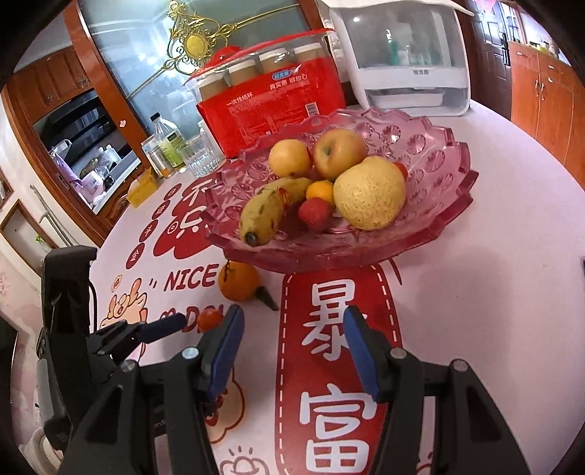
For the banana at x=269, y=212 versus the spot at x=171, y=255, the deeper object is the spot at x=171, y=255.
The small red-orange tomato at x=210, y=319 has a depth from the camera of 18 centimetres.
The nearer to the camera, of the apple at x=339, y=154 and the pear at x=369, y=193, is the pear.
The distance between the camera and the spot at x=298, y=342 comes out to 17 centimetres.
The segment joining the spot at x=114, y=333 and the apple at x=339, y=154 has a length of 29 centimetres.
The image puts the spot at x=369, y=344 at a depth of 8 centimetres.
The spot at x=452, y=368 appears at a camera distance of 6 centimetres.
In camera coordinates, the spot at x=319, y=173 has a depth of 25 centimetres.
